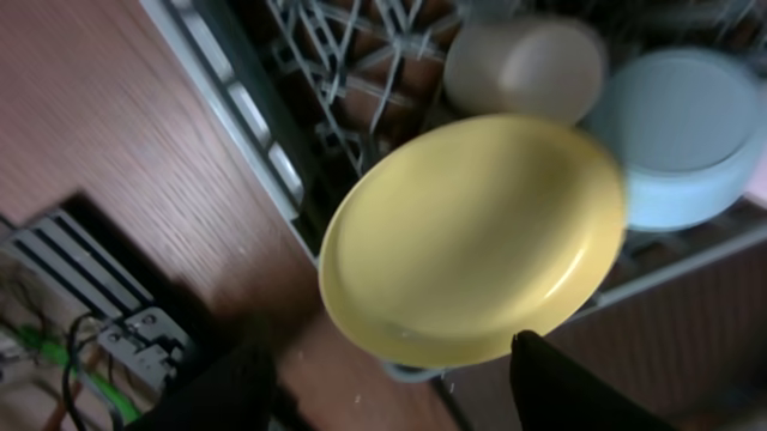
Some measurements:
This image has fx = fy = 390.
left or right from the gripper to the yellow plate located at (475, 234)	right
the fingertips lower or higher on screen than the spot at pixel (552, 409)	higher
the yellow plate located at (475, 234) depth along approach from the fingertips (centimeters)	14.4
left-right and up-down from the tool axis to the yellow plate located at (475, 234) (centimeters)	right: 5.6 / down: 4.5
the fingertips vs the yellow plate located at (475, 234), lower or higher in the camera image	lower
